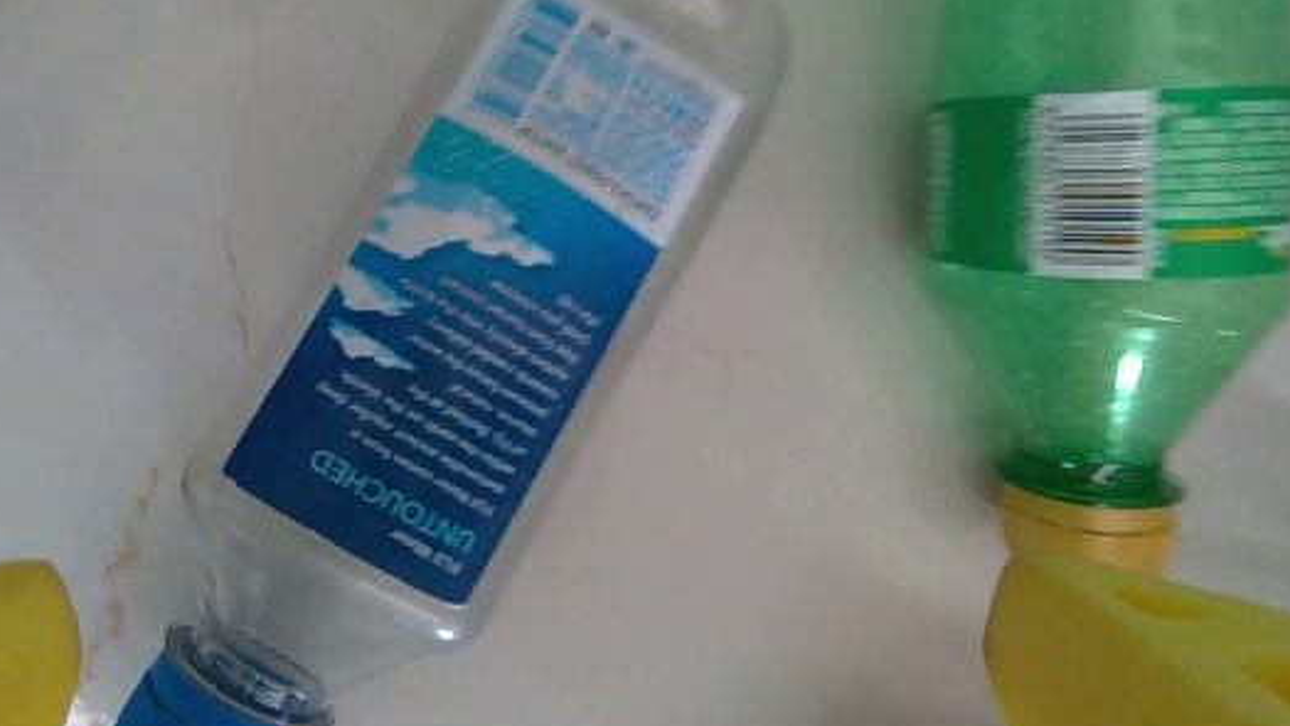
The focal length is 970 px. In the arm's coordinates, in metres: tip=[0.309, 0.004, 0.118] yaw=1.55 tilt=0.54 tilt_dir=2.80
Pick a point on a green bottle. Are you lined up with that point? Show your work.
Green bottle: pixel (1104, 153)
Where the gripper would land: (470, 513)
Offset right in the picture ~ 0.105 m
Offset up in the picture ~ 0.053 m
Picture right, in the arm's axes = (cos(yaw), sin(yaw)) = (cos(1.55), sin(1.55)) = (0.021, 1.000)
Picture up, in the arm's axes = (-sin(yaw), cos(yaw)) = (-1.000, 0.021)
Move = offset right * picture right + offset up * picture up = 0.105 * (0.021, 1.000) + 0.053 * (-1.000, 0.021) = (-0.051, 0.106) m
Target = tip + move = (0.309, 0.004) + (-0.051, 0.106) = (0.258, 0.110) m
Distance to move = sqrt((-0.051)**2 + 0.106**2) = 0.118 m
Lined up (within 0.02 m)? 0.118 >= 0.02, so no
